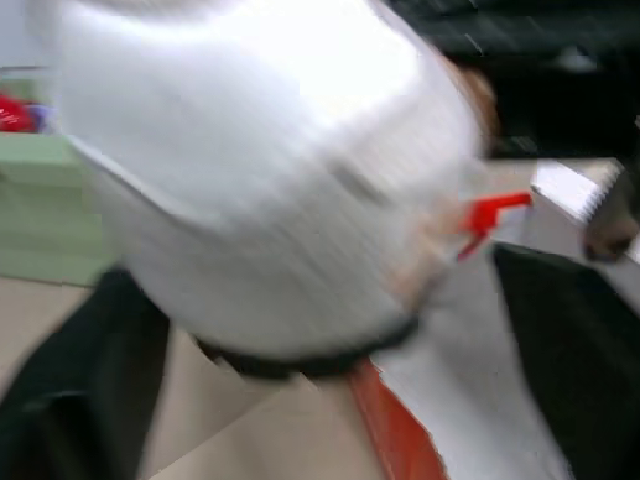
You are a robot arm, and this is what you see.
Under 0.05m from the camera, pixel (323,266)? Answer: no
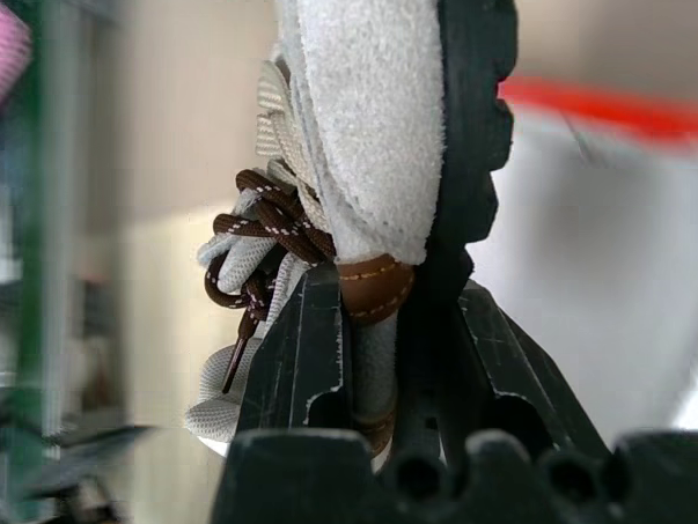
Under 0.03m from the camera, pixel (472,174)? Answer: no
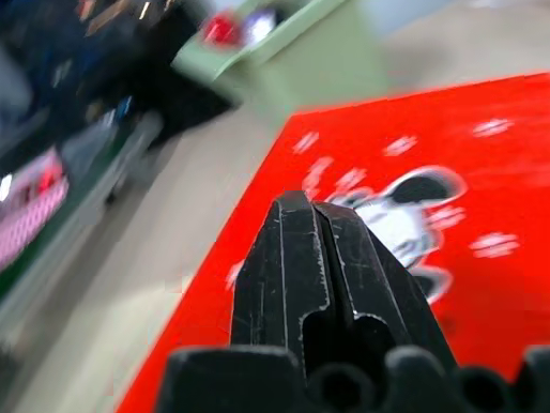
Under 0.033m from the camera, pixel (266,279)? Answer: no
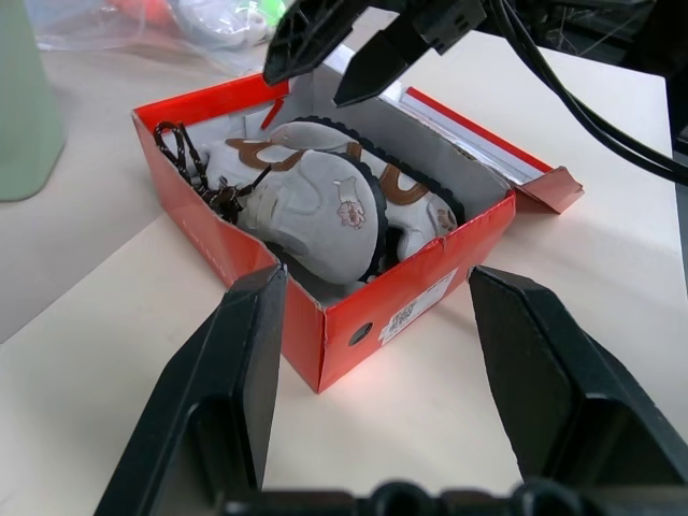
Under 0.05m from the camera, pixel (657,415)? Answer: no
